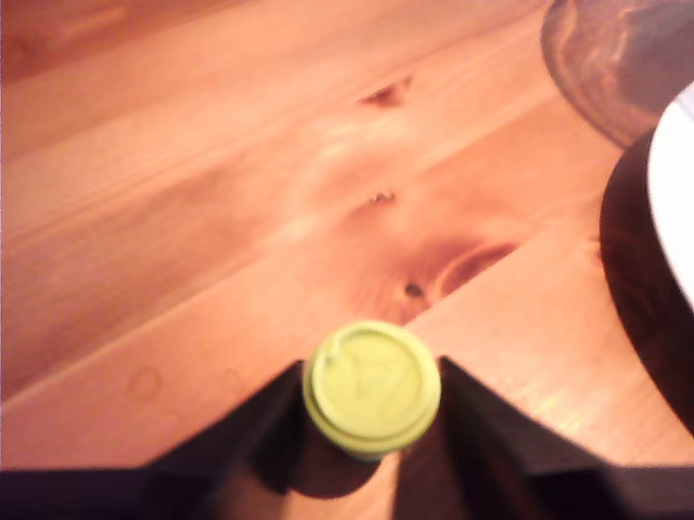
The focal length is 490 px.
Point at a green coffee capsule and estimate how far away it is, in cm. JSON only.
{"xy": [372, 386], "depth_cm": 10.7}
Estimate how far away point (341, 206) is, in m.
0.178
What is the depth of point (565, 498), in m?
0.064
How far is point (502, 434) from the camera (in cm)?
8.9
